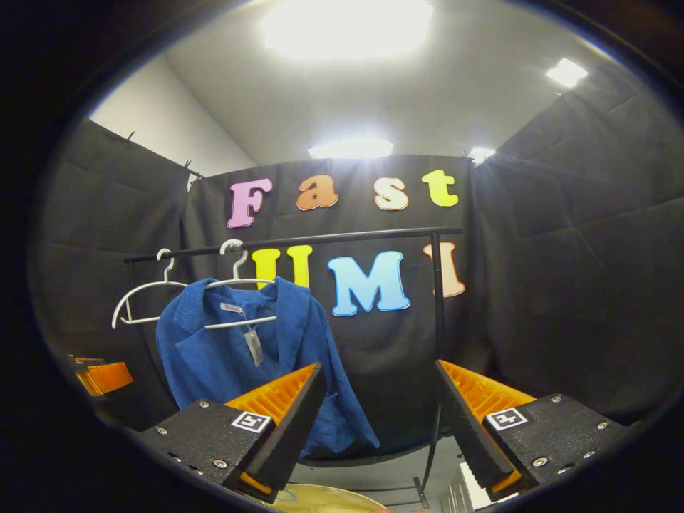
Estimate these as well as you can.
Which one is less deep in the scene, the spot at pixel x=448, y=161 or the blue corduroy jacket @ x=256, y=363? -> blue corduroy jacket @ x=256, y=363
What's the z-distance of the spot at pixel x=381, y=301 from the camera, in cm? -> 100.4
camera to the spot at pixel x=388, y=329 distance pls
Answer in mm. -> 972
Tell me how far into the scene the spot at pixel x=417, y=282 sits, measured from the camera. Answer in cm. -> 101.1
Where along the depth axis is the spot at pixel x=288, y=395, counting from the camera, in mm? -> 106
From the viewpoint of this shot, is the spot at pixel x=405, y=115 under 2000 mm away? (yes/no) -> no
